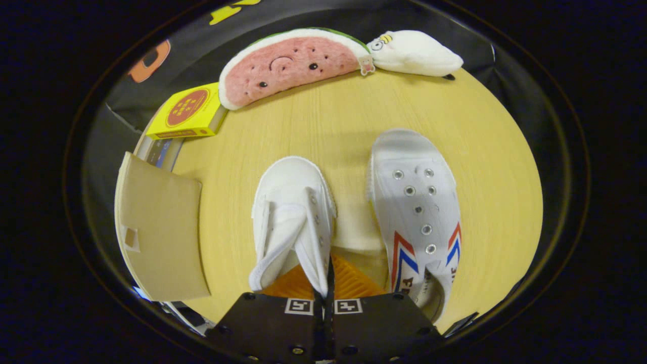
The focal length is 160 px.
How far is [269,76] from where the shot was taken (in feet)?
0.65

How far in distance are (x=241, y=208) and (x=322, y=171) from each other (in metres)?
0.12

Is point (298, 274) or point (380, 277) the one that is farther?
point (380, 277)

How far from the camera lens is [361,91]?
231 mm

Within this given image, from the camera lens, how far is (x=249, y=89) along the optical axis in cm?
21.2

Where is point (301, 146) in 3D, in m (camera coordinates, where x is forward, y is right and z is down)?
(0.210, -0.035, -0.058)

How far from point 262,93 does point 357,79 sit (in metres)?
0.18

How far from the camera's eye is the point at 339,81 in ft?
0.83

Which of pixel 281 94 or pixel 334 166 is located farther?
pixel 281 94

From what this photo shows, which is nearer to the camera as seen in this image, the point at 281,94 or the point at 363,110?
the point at 363,110

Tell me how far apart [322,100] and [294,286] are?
28.3 centimetres

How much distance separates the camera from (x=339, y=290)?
80 millimetres

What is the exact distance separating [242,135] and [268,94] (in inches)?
3.92

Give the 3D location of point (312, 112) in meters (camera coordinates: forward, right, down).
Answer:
(0.232, -0.025, -0.130)

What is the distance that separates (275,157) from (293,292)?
0.613ft

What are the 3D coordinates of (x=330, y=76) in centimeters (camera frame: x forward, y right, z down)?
(23.3, 0.4, -22.7)

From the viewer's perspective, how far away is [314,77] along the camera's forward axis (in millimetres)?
223

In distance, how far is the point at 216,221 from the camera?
0.20 m

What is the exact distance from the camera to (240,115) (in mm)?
276

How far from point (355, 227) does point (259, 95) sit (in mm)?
293

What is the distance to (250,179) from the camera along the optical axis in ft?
0.68

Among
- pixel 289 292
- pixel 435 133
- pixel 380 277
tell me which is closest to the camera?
pixel 289 292

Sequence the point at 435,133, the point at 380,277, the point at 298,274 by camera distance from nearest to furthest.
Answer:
1. the point at 298,274
2. the point at 380,277
3. the point at 435,133
